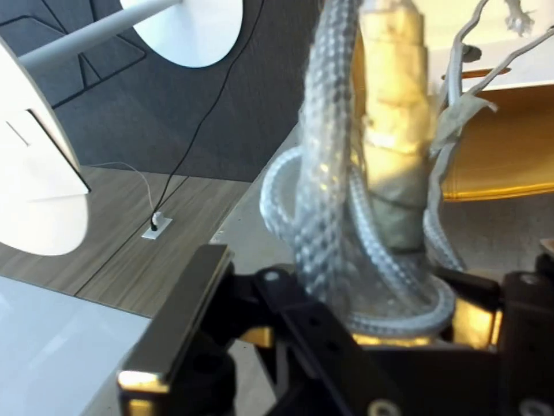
the point at (181, 251) vs the point at (193, 280) closest: The point at (193, 280).
the point at (183, 209) vs the point at (242, 246) closest: The point at (242, 246).
spatial distance the point at (183, 209) to the point at (268, 151): 0.50 meters.
the point at (181, 251) distance from the point at (193, 280): 1.75 meters.
depth at the point at (268, 151): 1.91 meters.
